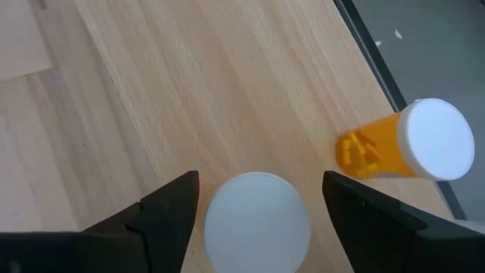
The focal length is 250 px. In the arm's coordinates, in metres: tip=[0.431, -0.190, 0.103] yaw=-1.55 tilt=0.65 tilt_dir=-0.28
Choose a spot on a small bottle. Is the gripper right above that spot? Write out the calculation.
Small bottle: pixel (417, 144)
Spot straight below the gripper: (238, 187)
Offset right in the image ≈ 0.077 m
Offset up in the image ≈ 0.017 m
Image right, in the arm's axes = (cos(yaw), sin(yaw)) = (cos(-1.55), sin(-1.55)) = (0.021, -1.000)
Image up, in the arm's axes = (-sin(yaw), cos(yaw)) = (1.000, 0.021)
Move = offset right × image right + offset up × image up = 0.077 × (0.021, -1.000) + 0.017 × (1.000, 0.021) = (0.019, -0.077) m
New position = tip + move = (0.431, -0.190) + (0.019, -0.077) = (0.450, -0.267) m
Distance to move = √(0.019² + (-0.077)²) = 0.079 m
Lined up (within 0.02 m)? 0.079 ≥ 0.02, so no
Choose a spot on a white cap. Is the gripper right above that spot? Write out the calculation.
White cap: pixel (435, 136)
Spot straight below the gripper: (238, 187)
Offset right in the image ≈ 0.089 m
Offset up in the image ≈ 0.022 m
Image right, in the arm's axes = (cos(yaw), sin(yaw)) = (cos(-1.55), sin(-1.55)) = (0.021, -1.000)
Image up, in the arm's axes = (-sin(yaw), cos(yaw)) = (1.000, 0.021)
Move = offset right × image right + offset up × image up = 0.089 × (0.021, -1.000) + 0.022 × (1.000, 0.021) = (0.024, -0.089) m
New position = tip + move = (0.431, -0.190) + (0.024, -0.089) = (0.455, -0.279) m
Distance to move = √(0.024² + (-0.089)²) = 0.092 m
Lined up (within 0.02 m)? 0.092 ≥ 0.02, so no
